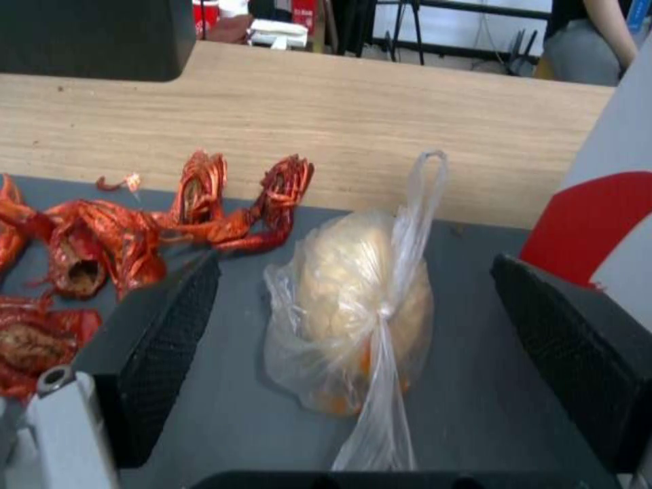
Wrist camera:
- Depth estimate for pixel <579, 259>, please.
- 17.6 cm
- Next, the distance between pixel <202, 89> and pixel <44, 104>.
- 15.1 cm
- What's the distance between pixel <270, 325> and pixel <579, 259>?
- 17.0 cm
- From where the camera stands, is pixel <202, 89> or pixel <49, 359> closer?
- pixel <49, 359>
- For this image, determine the depth of pixel <270, 325>.
- 18.6 cm
- quick q: pixel <44, 104> farther from cam than pixel <595, 316>?
- yes
